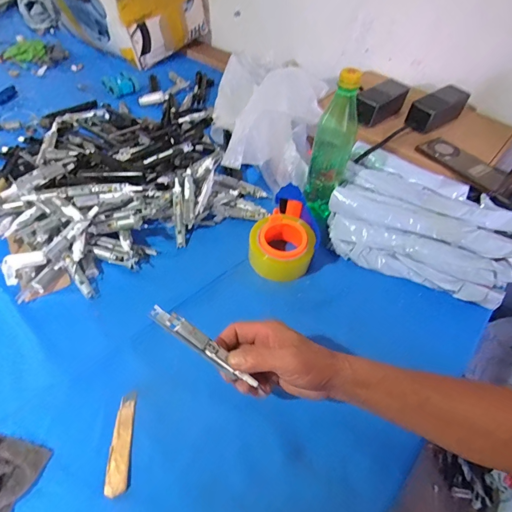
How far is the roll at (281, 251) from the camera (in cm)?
56.3
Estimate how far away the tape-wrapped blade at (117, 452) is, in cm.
40.4
